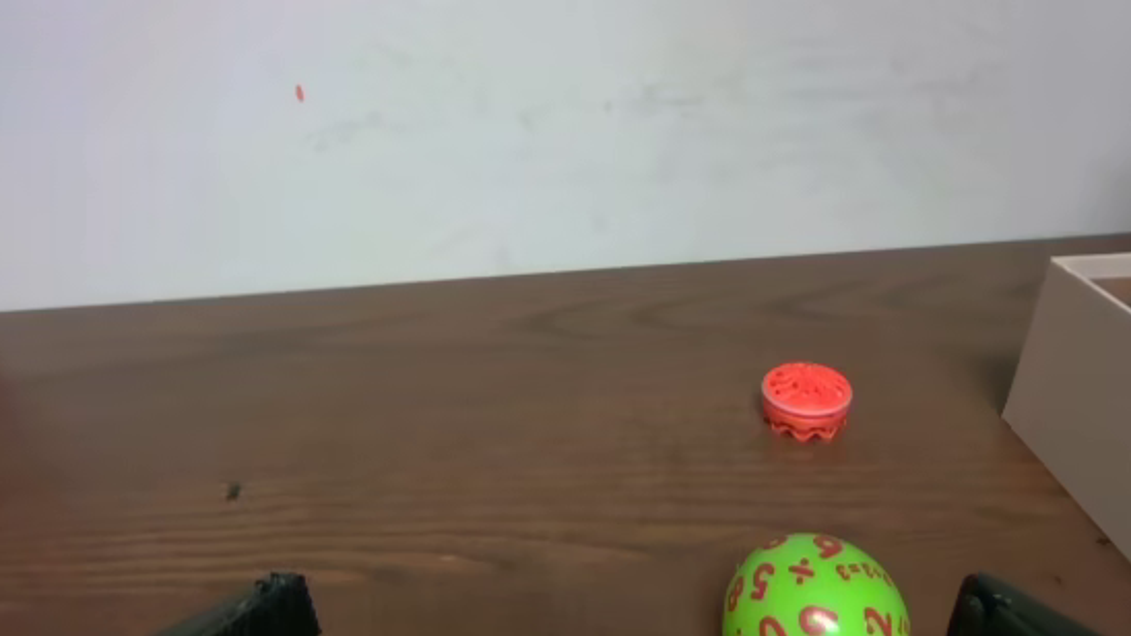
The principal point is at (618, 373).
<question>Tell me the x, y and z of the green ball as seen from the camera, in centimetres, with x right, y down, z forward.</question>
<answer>(6.2, 8.2, 21.3)</answer>
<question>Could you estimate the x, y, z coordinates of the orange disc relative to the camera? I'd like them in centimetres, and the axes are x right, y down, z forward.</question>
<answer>(10.8, 0.9, 39.1)</answer>
